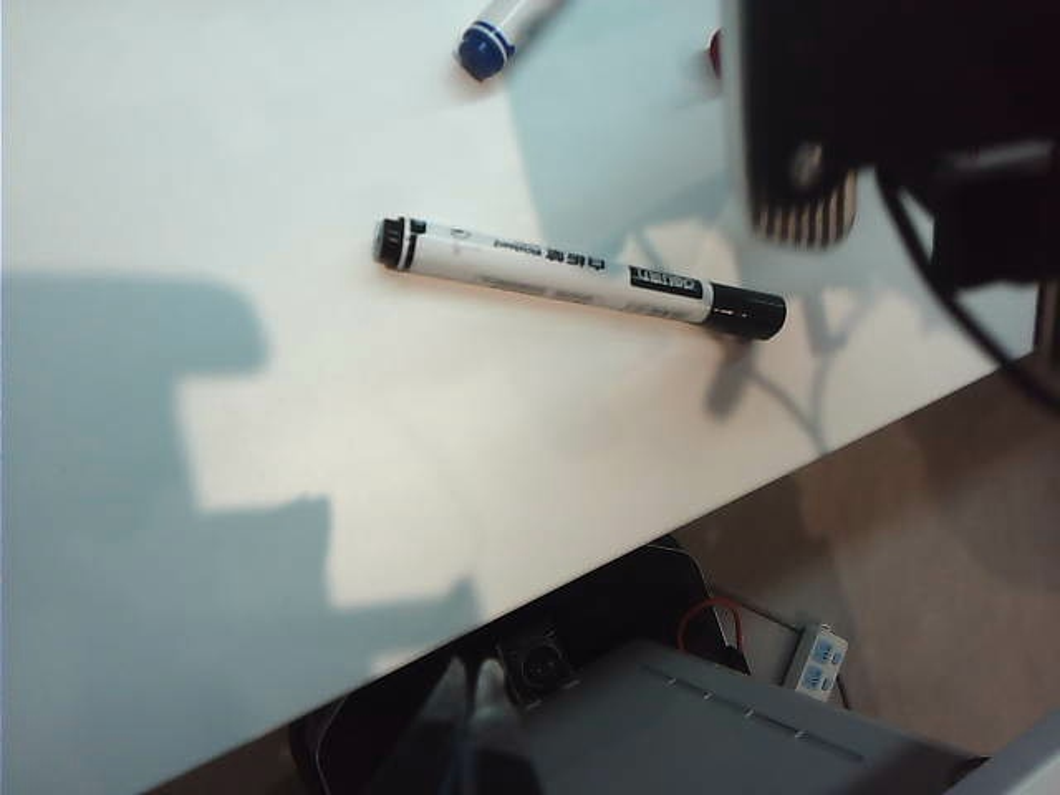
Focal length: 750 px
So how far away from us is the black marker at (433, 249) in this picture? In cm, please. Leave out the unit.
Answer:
23
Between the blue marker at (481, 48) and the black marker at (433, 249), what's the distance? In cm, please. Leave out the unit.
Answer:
7
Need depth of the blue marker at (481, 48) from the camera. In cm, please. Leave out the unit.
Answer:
23
